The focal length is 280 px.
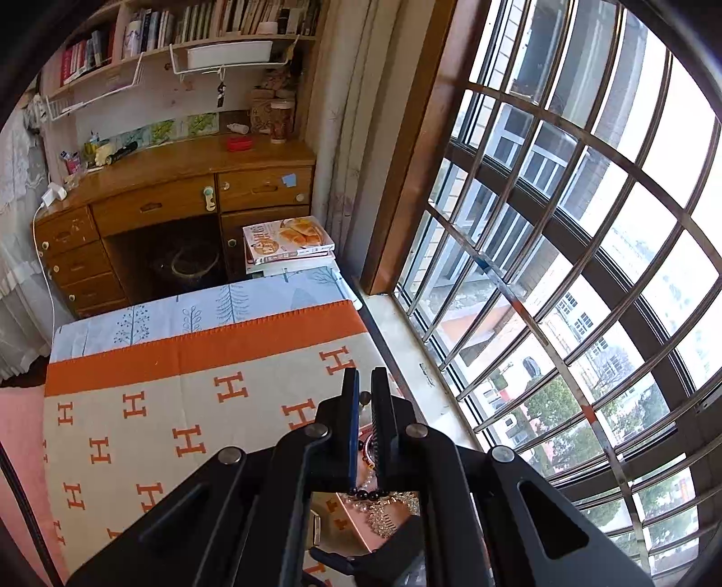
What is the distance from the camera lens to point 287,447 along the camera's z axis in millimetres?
67

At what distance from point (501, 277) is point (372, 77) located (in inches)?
26.92

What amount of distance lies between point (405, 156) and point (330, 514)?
2.622ft

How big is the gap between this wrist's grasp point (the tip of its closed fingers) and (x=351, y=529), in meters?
0.29

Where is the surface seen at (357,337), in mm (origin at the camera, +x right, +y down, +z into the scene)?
(-3, 54, 477)

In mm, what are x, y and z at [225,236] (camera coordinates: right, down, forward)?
(-495, -258, 923)

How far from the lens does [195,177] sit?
71.1 cm

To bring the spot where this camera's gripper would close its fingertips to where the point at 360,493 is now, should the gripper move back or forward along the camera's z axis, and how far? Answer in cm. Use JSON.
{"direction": "forward", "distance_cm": 16.1}

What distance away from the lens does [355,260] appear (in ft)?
3.63

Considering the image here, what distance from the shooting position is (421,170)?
70.3 cm

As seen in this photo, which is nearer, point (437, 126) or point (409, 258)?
point (437, 126)

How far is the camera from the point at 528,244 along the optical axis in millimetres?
499

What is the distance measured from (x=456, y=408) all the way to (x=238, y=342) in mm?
680

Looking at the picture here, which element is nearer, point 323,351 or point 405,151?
point 323,351

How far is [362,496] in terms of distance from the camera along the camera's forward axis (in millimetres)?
291

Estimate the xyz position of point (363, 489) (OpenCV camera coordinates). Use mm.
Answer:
(6, 238, 304)

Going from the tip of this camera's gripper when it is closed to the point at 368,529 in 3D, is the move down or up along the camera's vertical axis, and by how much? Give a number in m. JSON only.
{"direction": "down", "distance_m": 0.251}

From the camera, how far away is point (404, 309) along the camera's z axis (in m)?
1.02

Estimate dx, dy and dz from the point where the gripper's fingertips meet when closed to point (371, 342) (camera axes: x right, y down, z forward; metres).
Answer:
(0.022, 0.028, 0.347)

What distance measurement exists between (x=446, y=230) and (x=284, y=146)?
680 millimetres

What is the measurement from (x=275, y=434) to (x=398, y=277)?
0.79m

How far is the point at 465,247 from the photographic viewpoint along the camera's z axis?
0.67 m

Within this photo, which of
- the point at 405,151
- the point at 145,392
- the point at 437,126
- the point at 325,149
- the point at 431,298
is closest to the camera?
the point at 145,392

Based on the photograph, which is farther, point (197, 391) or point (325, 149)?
point (325, 149)

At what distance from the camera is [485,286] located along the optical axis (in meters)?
0.66

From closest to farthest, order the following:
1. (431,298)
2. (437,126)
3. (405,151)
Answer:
(437,126) < (405,151) < (431,298)

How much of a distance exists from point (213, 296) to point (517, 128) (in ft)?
2.41
